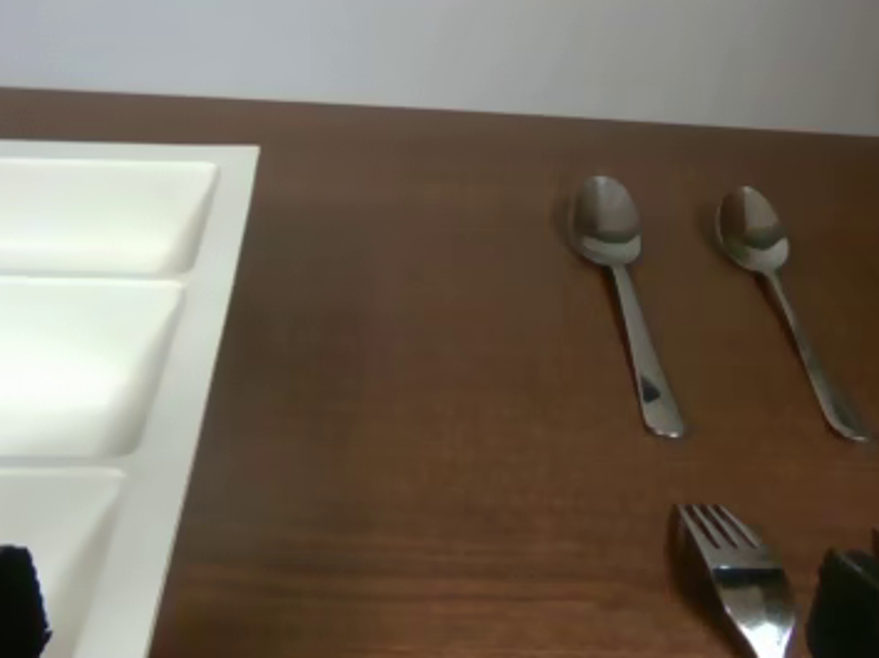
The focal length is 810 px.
Test item: indicate whether the spoon seen at x=604, y=217 is located left or right of the gripper.
=> right
Would the gripper still be short of the spoon seen at x=604, y=217 after advancing 6.8 inches in the direction it points? Write 1 for yes and 0 for no.
=> 1
